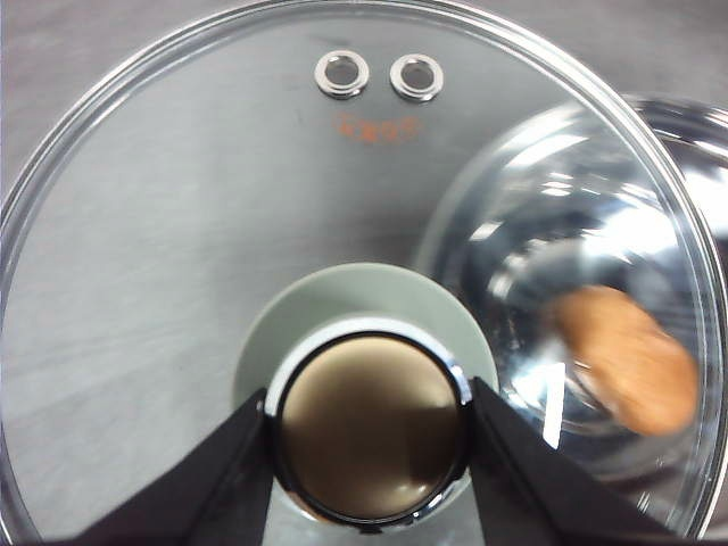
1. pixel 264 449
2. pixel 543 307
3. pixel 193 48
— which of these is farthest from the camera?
pixel 543 307

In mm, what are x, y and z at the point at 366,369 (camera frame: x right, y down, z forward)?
(-3, 21, 109)

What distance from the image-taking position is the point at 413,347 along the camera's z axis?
0.111 metres

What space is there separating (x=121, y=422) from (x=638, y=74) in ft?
1.625

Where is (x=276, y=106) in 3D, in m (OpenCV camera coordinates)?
(-0.085, -0.138, 0.431)

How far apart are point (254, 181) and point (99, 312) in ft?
0.517

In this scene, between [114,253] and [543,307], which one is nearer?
[543,307]

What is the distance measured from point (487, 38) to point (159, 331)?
13.05 inches

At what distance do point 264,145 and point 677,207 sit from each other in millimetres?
324

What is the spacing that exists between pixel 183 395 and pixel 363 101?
0.899 feet

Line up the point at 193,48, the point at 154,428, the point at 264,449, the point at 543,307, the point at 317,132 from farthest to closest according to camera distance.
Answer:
the point at 317,132 → the point at 154,428 → the point at 543,307 → the point at 193,48 → the point at 264,449

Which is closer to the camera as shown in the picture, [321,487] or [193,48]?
[321,487]

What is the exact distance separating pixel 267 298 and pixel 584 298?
0.230 m

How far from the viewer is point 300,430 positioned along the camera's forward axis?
0.351ft

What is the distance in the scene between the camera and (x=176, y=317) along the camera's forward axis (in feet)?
1.326

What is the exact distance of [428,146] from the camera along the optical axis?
42.2 cm

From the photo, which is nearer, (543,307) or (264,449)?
(264,449)

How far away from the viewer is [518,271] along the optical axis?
31.5cm

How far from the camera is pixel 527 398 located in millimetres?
340

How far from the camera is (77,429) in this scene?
0.390 meters

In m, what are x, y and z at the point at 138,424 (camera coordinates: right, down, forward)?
(-0.181, 0.115, 0.391)

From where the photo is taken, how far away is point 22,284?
0.408m

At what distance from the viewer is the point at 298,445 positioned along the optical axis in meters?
0.106
